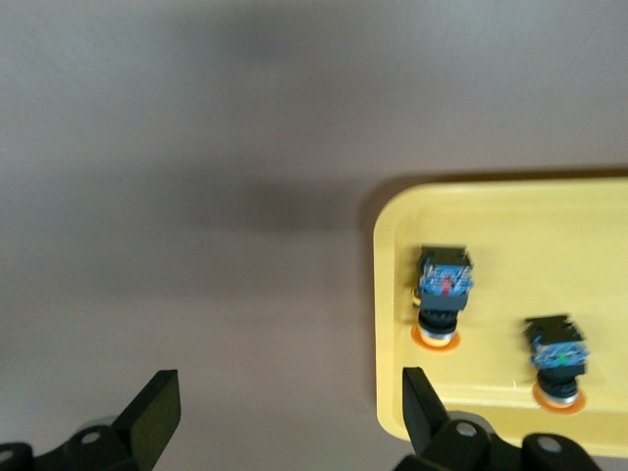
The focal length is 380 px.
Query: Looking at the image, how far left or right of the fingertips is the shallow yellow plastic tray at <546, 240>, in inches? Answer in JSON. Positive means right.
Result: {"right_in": 7}
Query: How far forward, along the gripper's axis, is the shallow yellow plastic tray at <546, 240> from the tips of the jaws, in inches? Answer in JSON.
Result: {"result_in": 4}
